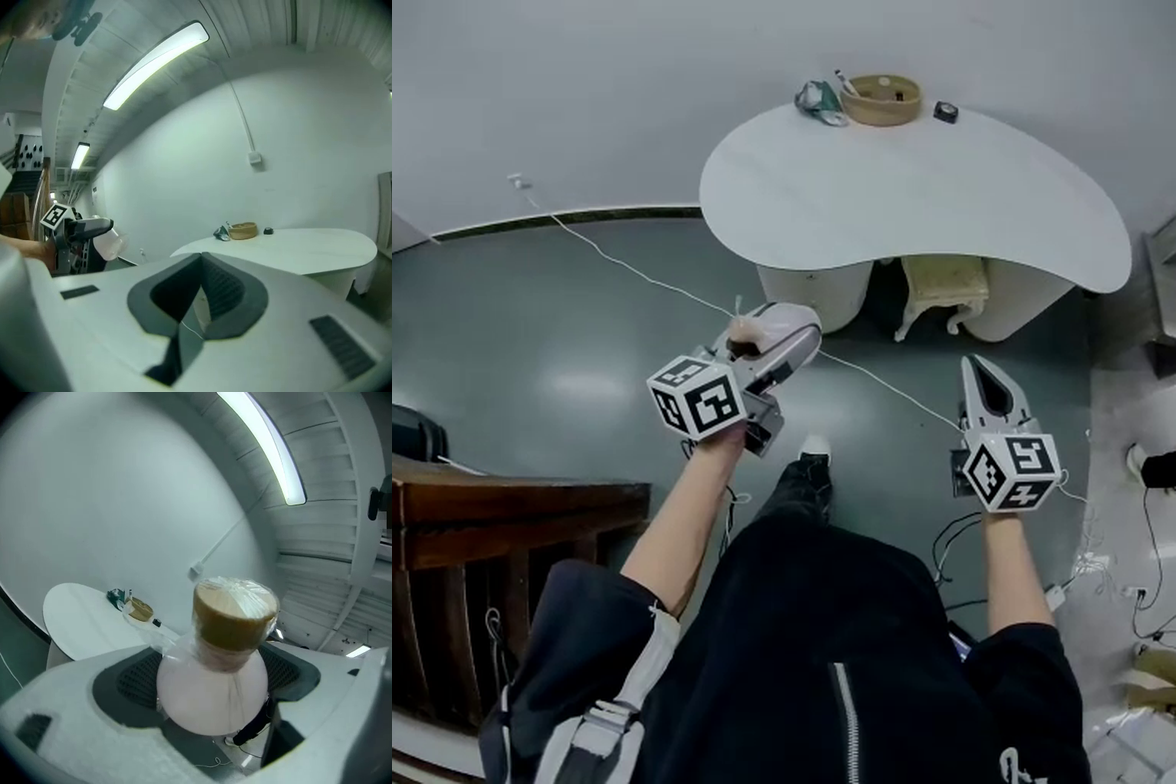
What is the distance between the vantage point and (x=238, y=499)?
1008mm

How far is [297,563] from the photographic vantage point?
1.38 meters

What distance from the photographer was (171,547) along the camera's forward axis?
0.87 meters

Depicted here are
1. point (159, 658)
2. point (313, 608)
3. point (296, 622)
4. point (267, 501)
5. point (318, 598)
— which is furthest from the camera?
point (296, 622)

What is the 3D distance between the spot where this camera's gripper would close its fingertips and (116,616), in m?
0.67

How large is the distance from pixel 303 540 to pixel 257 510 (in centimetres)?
77.9

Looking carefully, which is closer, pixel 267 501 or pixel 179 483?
pixel 179 483

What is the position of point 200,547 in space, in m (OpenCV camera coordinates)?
(0.032, -0.350, 0.975)

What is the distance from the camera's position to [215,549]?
104.7cm

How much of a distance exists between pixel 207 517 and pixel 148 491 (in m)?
0.52

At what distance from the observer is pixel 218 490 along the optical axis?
89.0 cm

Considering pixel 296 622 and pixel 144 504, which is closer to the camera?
pixel 144 504

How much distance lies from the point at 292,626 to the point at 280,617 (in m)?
0.57

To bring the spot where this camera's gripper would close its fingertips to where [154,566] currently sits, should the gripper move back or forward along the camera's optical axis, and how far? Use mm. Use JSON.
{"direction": "forward", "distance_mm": 742}

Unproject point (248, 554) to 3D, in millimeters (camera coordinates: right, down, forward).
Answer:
(621, -404, 1263)

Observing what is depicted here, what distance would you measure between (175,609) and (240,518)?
114.2 centimetres

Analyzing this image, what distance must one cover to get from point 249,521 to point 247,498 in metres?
0.29

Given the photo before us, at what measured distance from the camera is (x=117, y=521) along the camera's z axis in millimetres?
653

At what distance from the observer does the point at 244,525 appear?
113.1cm

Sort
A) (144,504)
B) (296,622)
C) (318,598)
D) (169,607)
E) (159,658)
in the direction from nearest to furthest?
(159,658)
(144,504)
(169,607)
(318,598)
(296,622)

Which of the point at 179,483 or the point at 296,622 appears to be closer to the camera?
the point at 179,483

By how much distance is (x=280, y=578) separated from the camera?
1.81m

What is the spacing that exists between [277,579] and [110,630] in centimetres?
227.0

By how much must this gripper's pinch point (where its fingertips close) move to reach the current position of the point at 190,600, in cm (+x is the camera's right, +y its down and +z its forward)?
(-7.7, 6.4, 95.7)

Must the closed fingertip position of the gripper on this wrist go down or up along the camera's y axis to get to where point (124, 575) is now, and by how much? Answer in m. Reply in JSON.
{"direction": "up", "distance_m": 0.141}

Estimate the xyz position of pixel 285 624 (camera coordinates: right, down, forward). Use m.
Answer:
(3.277, 1.404, 3.397)

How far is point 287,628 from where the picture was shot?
3.52 m
